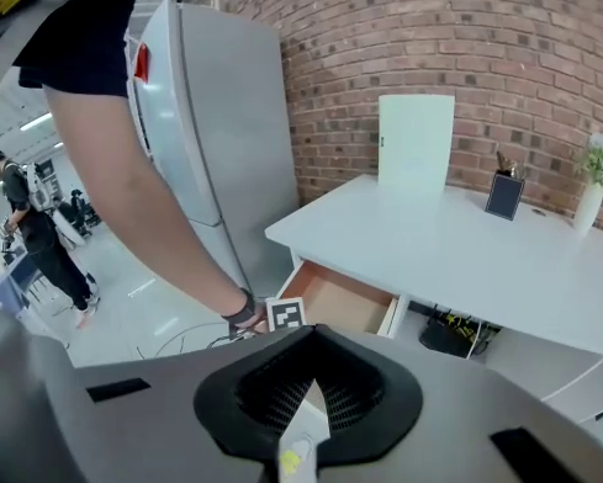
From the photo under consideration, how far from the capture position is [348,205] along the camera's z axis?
539 millimetres

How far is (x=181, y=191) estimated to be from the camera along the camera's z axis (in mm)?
710

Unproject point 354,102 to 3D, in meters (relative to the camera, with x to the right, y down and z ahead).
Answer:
(0.213, -0.585, 0.643)

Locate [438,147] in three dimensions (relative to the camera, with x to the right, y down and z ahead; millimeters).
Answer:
(421, -292, 444)

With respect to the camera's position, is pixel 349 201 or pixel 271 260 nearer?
pixel 349 201

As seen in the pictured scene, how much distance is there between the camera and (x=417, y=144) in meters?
0.485

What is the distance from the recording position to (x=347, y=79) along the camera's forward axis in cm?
60.1

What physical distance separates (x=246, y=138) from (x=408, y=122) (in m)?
0.609

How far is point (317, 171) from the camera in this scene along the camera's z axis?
0.966 m

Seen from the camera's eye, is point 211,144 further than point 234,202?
No

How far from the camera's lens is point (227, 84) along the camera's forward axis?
1.749 ft

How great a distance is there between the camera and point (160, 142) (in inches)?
24.60

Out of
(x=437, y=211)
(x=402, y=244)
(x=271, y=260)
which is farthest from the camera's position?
(x=271, y=260)

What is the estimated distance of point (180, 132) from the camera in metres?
0.492

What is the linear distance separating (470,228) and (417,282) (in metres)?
0.252

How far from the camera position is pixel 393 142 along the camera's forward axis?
0.532 metres

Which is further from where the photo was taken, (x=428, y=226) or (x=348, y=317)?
(x=348, y=317)

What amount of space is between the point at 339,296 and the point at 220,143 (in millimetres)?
670

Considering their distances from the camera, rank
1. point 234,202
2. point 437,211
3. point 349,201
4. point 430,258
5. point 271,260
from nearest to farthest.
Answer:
1. point 430,258
2. point 437,211
3. point 349,201
4. point 234,202
5. point 271,260

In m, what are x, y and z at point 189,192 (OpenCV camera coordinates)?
(-0.441, -0.183, 0.664)

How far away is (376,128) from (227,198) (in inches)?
26.35

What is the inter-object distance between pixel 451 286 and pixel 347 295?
330 mm
